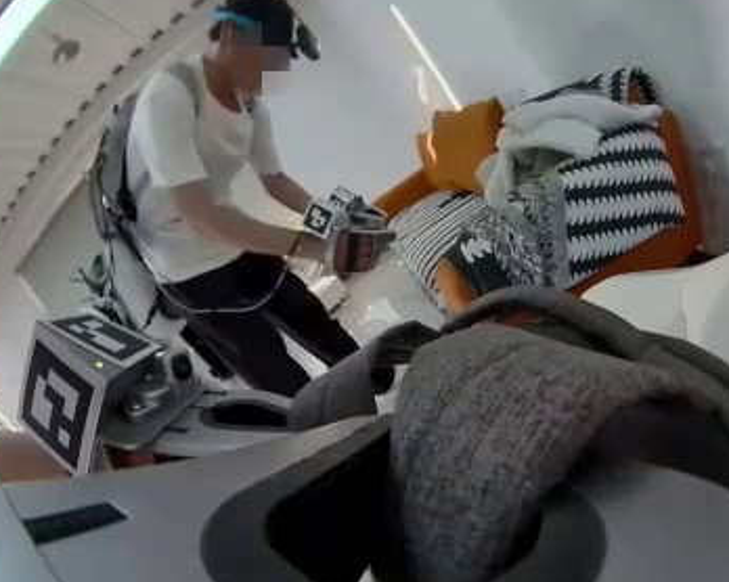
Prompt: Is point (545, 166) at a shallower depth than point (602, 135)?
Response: no

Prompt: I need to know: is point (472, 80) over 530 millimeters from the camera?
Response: yes

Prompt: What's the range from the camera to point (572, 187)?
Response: In this image, the depth of point (572, 187) is roughly 460 millimeters.

